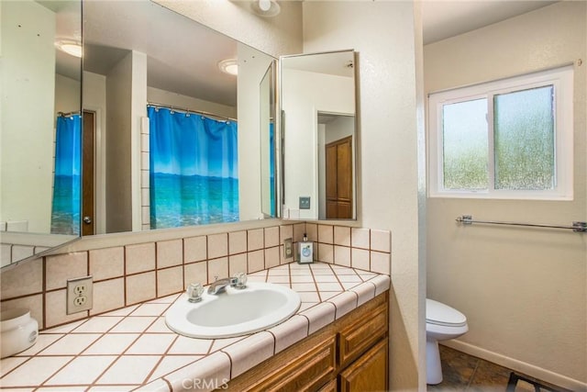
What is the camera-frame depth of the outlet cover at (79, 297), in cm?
85.8
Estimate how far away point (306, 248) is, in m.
1.55
